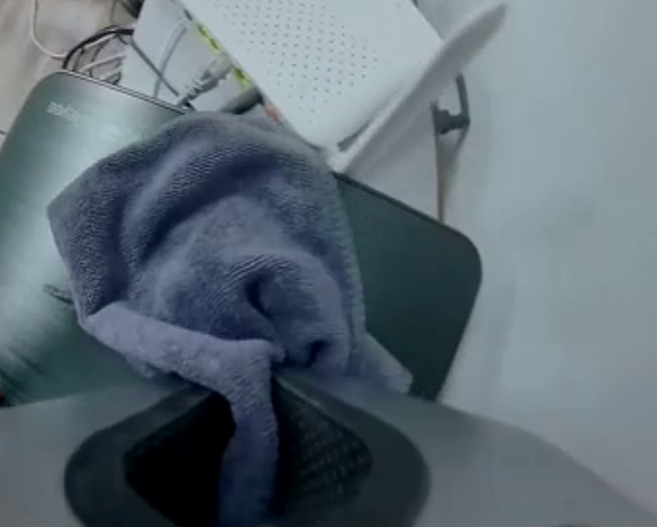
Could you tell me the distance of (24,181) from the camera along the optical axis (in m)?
0.088

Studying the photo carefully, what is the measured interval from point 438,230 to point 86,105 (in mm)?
175

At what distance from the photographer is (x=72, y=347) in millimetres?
94

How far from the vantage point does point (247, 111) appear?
136mm

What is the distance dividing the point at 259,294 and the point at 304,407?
41 millimetres

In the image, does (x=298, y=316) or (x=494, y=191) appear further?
(x=494, y=191)

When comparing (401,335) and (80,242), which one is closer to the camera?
(80,242)

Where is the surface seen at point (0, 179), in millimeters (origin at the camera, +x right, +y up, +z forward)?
(-158, 36, 84)

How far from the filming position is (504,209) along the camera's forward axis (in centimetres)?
18.2

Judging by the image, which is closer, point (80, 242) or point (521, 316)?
point (80, 242)

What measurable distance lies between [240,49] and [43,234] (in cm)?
13.5

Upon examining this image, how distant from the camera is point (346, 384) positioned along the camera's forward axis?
97 millimetres

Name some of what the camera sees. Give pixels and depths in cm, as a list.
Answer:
- cloth (210,245): 10.1 cm
- black router (8,259): 8.6 cm

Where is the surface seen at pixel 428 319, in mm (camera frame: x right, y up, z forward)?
(43, -24, 129)

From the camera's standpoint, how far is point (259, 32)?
0.123m

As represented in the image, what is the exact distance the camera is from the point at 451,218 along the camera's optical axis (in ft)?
0.793

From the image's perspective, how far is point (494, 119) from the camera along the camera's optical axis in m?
0.189

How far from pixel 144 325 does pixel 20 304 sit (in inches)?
2.80
